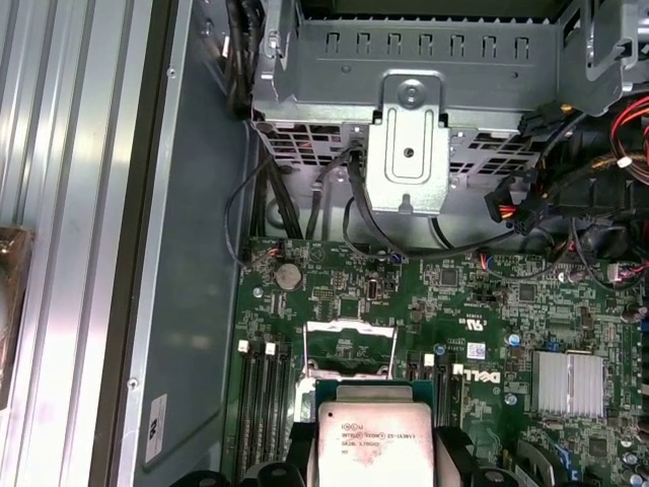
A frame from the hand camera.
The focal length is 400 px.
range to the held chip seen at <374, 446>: 6 inches
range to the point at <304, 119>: 9 inches
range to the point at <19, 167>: 14 inches
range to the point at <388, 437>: 6 inches
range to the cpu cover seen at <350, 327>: 12 inches
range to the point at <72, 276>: 13 inches
